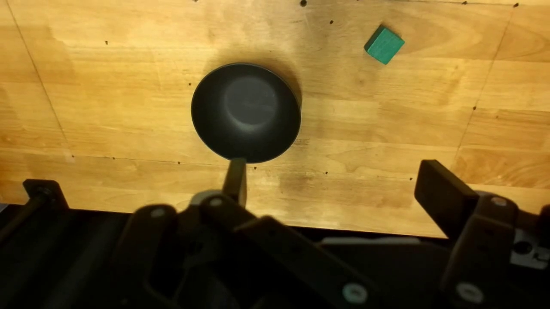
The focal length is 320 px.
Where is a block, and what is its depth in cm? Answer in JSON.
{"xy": [384, 44], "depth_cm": 44.9}
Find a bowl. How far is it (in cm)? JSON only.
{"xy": [246, 112], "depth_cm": 54.9}
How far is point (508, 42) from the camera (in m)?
0.452
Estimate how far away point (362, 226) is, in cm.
65.3
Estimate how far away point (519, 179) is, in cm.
55.9
